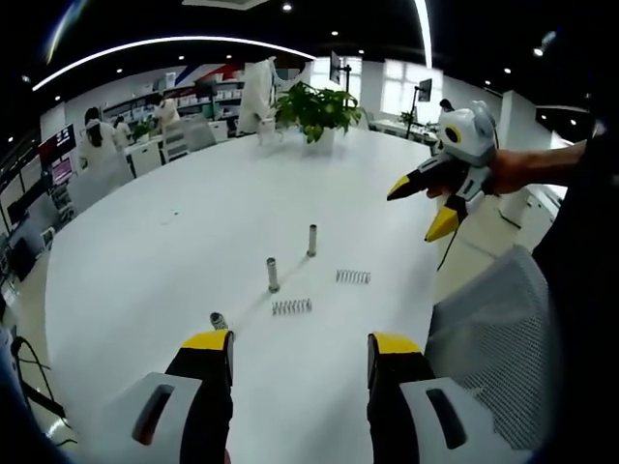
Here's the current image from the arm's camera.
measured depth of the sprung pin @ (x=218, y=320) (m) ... 0.19
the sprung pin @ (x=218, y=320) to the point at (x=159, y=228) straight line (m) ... 0.35
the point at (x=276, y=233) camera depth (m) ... 0.39
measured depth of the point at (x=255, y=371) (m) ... 0.19
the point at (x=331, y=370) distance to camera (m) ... 0.20
